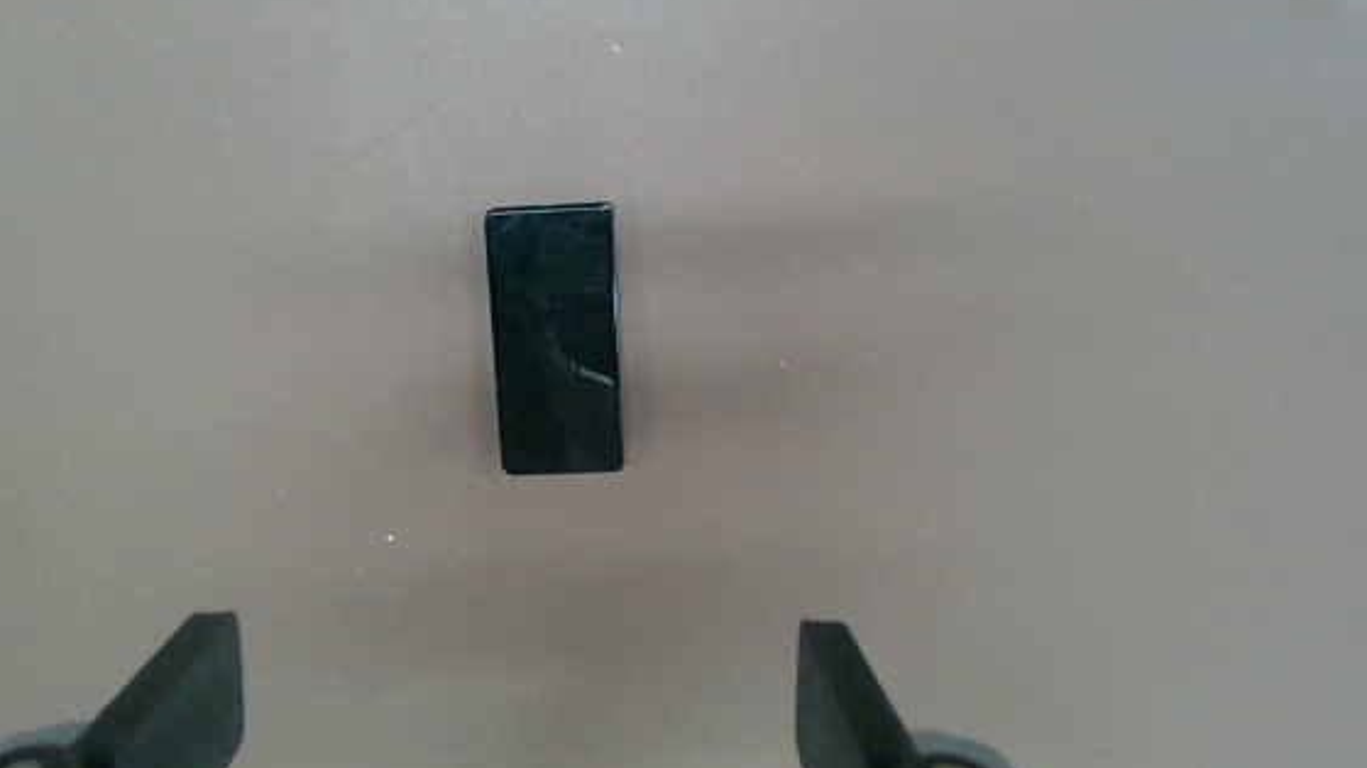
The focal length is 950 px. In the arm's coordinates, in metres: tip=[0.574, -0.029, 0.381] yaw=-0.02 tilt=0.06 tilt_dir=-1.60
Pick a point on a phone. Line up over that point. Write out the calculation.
Phone: at (549, 255)
Going straight down, the gripper lands at: (564, 284)
Gap right in the image ≈ -0.008 m
Gap up in the image ≈ 0.017 m
Image right, in the arm's axes = (cos(yaw), sin(yaw)) = (cos(-0.02), sin(-0.02)) = (1.000, -0.020)
Image up, in the arm's axes = (-sin(yaw), cos(yaw)) = (0.020, 1.000)
Move = gap right × image right + gap up × image up = -0.008 × (1.000, -0.020) + 0.017 × (0.020, 1.000) = (-0.008, 0.017) m
Goal = tip + move = (0.574, -0.029) + (-0.008, 0.017) = (0.566, -0.012) m
Length of the move = √((-0.008)² + 0.017²) = 0.019 m
Lined up before moving (within 0.02 m)? 0.019 < 0.02, so yes
